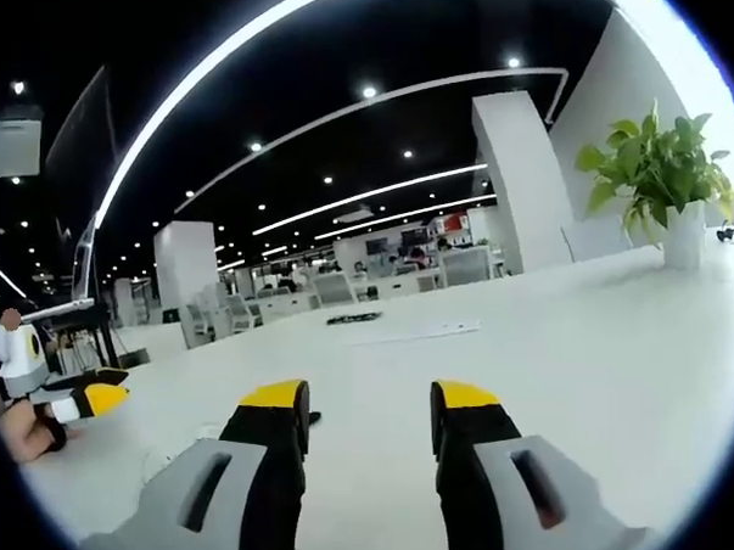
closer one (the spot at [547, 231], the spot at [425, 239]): spot at [547, 231]
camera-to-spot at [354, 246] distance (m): 4.60
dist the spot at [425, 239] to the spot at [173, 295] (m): 4.66
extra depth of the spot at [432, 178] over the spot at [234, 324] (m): 1.11
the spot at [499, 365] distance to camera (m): 0.23
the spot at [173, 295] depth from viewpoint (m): 3.67
